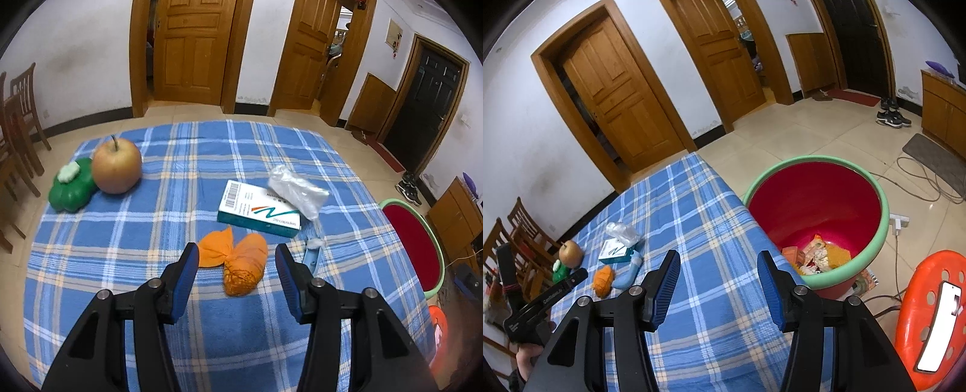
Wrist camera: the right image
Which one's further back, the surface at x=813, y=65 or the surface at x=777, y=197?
the surface at x=813, y=65
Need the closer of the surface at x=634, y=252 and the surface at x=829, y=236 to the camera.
the surface at x=634, y=252
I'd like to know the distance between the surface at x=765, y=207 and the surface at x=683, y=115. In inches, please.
63.8 inches
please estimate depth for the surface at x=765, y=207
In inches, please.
14.2 inches
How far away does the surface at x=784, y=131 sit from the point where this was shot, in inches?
59.3 inches
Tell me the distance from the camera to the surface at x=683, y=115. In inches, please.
64.5 inches
